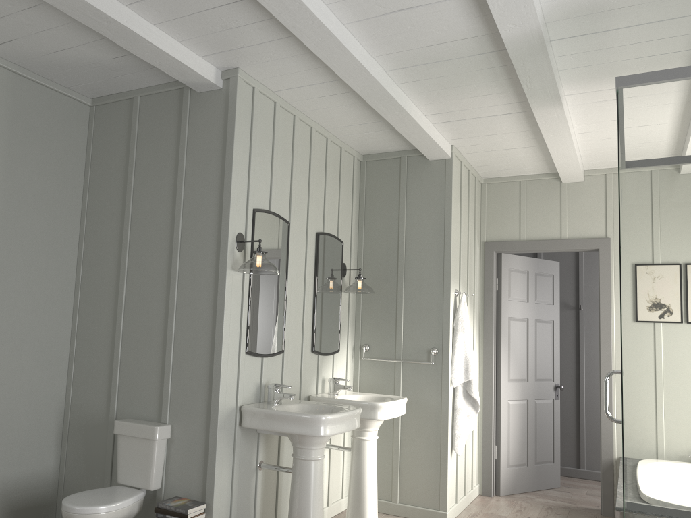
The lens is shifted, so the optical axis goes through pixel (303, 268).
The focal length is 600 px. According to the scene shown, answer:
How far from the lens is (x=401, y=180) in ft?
15.4

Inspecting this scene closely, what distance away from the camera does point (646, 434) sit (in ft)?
7.06

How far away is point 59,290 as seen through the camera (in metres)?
3.69

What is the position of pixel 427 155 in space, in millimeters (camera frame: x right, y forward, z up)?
(932, 4490, 850)

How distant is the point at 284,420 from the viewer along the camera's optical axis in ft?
10.3

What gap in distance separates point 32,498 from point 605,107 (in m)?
4.19

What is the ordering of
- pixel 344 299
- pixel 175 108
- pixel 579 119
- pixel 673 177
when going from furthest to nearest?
pixel 344 299, pixel 579 119, pixel 175 108, pixel 673 177

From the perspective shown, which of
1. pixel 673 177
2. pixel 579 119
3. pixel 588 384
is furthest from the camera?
pixel 588 384

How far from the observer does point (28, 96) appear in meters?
3.52

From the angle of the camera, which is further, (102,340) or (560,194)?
(560,194)

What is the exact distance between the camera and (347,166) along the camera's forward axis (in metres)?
4.67

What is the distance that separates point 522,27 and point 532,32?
0.07m

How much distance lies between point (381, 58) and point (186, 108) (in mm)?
1167

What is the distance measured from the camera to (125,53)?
10.6 feet

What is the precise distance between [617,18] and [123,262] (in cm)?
288

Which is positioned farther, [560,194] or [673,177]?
[560,194]

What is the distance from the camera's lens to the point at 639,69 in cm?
316

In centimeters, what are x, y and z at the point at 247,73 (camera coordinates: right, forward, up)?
(-32, 342, 112)

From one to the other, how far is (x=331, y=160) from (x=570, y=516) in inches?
129

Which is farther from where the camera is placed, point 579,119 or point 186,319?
point 579,119

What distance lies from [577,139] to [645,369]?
2.59 meters

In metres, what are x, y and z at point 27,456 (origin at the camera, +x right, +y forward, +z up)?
(-1.61, 3.48, -1.10)

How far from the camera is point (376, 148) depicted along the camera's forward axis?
470cm
